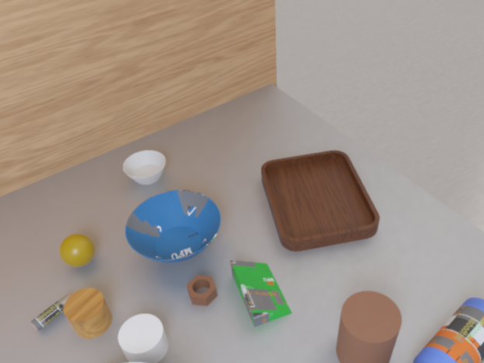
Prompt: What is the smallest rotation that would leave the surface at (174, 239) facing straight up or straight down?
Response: Roughly 0 deg.

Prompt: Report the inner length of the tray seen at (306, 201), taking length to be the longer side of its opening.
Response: Roughly 0.15 m.

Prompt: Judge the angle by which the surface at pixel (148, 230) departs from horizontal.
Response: Roughly 51 deg.

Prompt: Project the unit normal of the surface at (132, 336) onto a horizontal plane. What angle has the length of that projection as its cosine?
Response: Roughly 90 deg.

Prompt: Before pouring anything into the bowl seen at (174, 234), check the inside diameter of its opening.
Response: Roughly 0.12 m.

